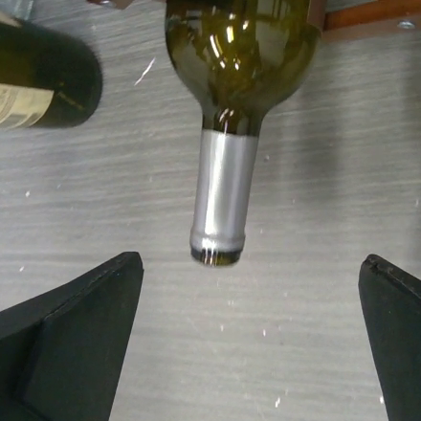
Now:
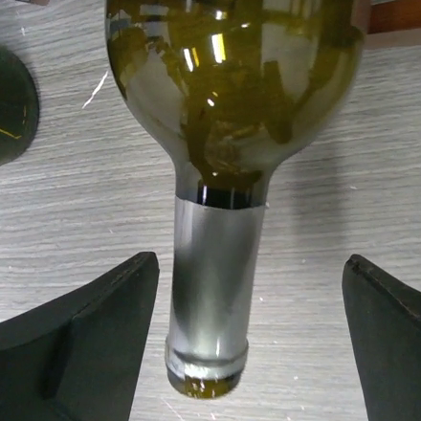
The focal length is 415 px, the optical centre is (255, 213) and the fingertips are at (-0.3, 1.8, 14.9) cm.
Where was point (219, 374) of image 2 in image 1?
[225, 247]
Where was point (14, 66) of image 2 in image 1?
[86, 53]
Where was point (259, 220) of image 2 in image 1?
[255, 148]
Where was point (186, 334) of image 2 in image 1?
[203, 218]
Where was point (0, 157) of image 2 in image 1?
[72, 120]
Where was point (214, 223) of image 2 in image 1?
[226, 143]
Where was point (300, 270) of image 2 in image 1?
[291, 208]
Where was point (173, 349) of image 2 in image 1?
[195, 230]
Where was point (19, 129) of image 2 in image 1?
[86, 101]
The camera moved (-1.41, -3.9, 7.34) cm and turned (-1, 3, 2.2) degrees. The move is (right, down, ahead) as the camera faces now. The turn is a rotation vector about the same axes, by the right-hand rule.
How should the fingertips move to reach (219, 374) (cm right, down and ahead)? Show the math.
In image 1: (225, 247)
Lens distortion: small
With the camera's turn undone = (225, 247) rotated by (1, -3, -2.2) degrees = (204, 241)
Shift in y = 241 − 374 = -133 px
Pixels from centre = 241 − 213 = 28 px
Depth = (focal length × move down − pixels from centre × move ahead) ÷ shift = (415 × (-3.9) − 28 × 7.34) ÷ (-133) = (-1618.5 − 205.52) ÷ (-133) = -1824.02 ÷ (-133) = 13.7 cm
Right of the camera = (x − centre x) × depth ÷ focal length = (219 − 255) × 13.7 ÷ 415 = -1.2 cm
Down from the camera = (y − centre y) × depth ÷ focal length = (374 − 213) × 13.7 ÷ 415 = 5.3 cm
Offset = (right, down, depth) − fingertips = (-1.2, 5.3, 13.7) − (-0.3, 1.8, 14.9) = (-0.9, 3.5, -1.2) cm
Is that point where the fingertips would close? maybe
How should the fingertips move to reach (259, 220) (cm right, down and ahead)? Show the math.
In image 1: (255, 148)
Lens distortion: small
With the camera's turn undone = (255, 148) rotated by (1, -3, -2.2) degrees = (231, 141)
Shift in y = 141 − 220 = -79 px
Pixels from centre = 141 − 213 = -72 px
Depth = (focal length × move down − pixels from centre × move ahead) ÷ shift = (415 × (-3.9) − (-72) × 7.34) ÷ (-79) = (-1618.5 − (-528.48)) ÷ (-79) = -1090.02 ÷ (-79) = 13.8 cm
Right of the camera = (x − centre x) × depth ÷ focal length = (259 − 255) × 13.8 ÷ 415 = 0.1 cm
Down from the camera = (y − centre y) × depth ÷ focal length = (220 − 213) × 13.8 ÷ 415 = 0.2 cm
Offset = (right, down, depth) − fingertips = (0.1, 0.2, 13.8) − (-0.3, 1.8, 14.9) = (0.4, -1.6, -1.1) cm
Is that point where the fingertips would close? no
